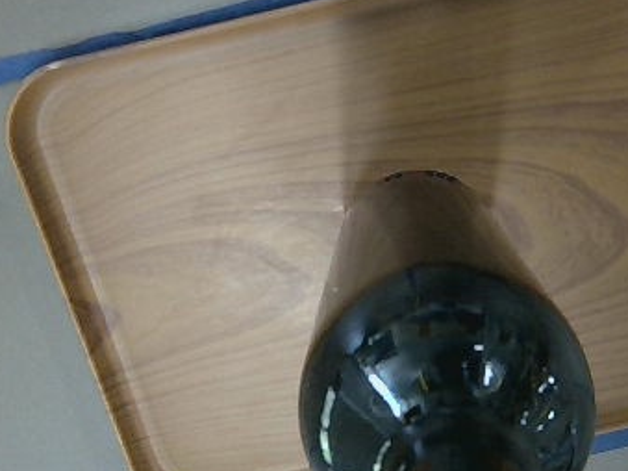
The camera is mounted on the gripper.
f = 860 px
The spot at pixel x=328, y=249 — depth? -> approximately 38.6 centimeters
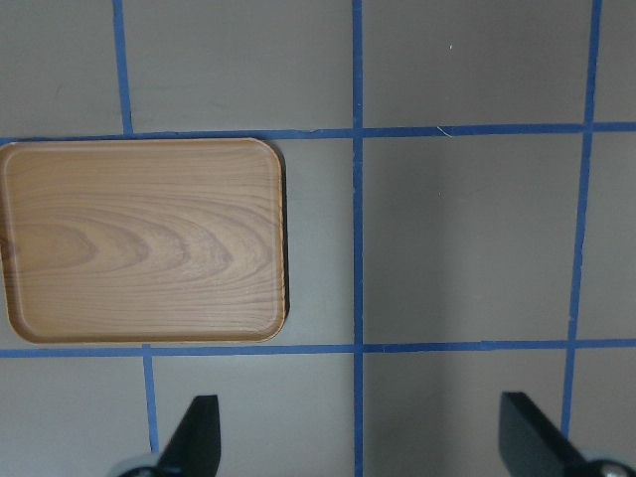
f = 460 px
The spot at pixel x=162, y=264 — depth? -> approximately 51.1 centimeters
